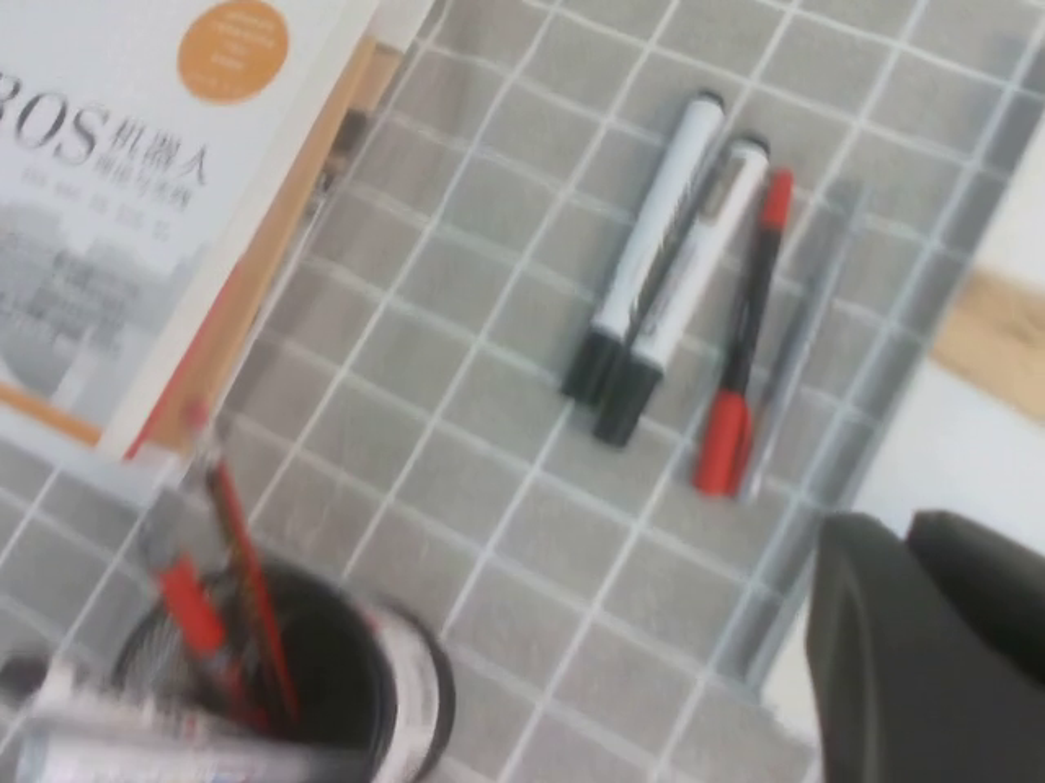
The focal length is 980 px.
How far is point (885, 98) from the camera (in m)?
0.41
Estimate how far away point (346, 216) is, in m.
0.44
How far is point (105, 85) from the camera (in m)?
0.43
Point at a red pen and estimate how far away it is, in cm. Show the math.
Location: (727, 436)
Edges: (712, 495), (793, 186)
Apparent size = sqrt((793 - 712)**2 + (495 - 186)**2) = 319 px
True size ~ 13.4 cm
Depth = focal length * true size / apparent size = 980 * 13.4 / 319 = 41.2 cm
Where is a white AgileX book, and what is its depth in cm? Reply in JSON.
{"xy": [157, 118], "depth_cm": 42.0}
